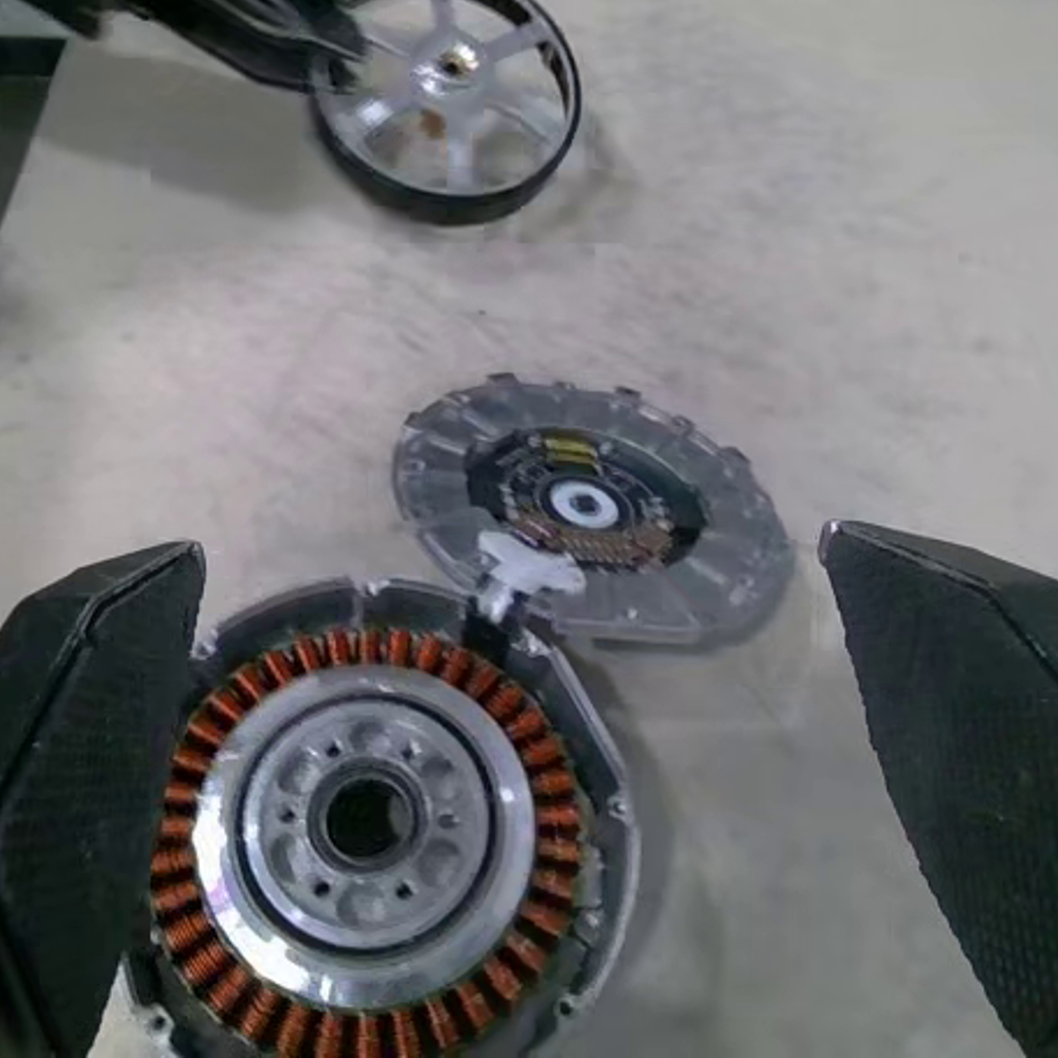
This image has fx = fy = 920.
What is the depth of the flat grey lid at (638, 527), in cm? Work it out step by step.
Physical span: about 9.9 cm
Endpoints: (404, 426), (782, 589)
Span in pixels = sqrt((782 - 404)^2 + (589 - 426)^2) = 412 px
Depth = focal length * physical span / span in pixels = 920 * 9.9 / 412 = 22.1 cm
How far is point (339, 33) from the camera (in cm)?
28.0
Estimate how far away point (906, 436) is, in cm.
25.6
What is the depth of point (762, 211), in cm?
31.3
